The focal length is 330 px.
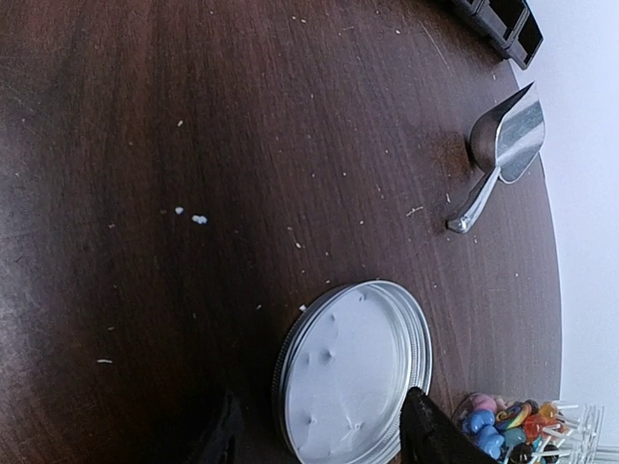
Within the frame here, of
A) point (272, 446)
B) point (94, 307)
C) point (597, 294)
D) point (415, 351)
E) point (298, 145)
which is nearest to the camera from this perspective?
point (94, 307)

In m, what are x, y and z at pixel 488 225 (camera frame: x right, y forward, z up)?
(0.144, 0.245, 0.003)

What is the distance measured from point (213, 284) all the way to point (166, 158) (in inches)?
1.65

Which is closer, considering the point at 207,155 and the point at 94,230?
the point at 94,230

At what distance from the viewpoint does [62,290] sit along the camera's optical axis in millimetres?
69

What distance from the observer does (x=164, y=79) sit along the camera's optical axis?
0.308ft

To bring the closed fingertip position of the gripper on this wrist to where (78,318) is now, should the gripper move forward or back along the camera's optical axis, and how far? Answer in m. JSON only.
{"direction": "back", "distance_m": 0.022}

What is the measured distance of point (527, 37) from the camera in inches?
15.11

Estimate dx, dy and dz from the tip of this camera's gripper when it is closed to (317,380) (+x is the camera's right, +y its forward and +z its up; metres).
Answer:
(0.000, 0.024, -0.003)

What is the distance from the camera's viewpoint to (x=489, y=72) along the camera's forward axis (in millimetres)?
337

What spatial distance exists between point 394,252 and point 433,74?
153mm

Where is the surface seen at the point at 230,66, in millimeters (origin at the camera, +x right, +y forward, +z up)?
(-32, 111, 62)

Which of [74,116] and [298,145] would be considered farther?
[298,145]

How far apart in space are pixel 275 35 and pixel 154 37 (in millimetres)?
55

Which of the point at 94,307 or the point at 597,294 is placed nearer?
the point at 94,307

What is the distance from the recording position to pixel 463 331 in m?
0.20

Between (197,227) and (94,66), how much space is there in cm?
6.4

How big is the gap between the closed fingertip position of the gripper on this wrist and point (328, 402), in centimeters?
3.0

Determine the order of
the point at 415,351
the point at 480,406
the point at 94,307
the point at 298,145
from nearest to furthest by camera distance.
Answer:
the point at 94,307 → the point at 298,145 → the point at 415,351 → the point at 480,406

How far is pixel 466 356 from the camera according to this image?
0.20 meters

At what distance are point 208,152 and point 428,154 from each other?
14.1 centimetres

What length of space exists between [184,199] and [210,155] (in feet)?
0.06

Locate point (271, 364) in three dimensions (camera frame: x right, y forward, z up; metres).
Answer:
(-0.015, 0.107, -0.047)

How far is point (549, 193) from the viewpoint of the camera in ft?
1.57

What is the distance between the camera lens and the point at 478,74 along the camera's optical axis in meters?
0.30

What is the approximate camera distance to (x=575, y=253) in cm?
46.0

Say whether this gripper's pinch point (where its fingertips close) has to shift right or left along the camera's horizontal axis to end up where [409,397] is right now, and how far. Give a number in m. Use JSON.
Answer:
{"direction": "right", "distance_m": 0.026}
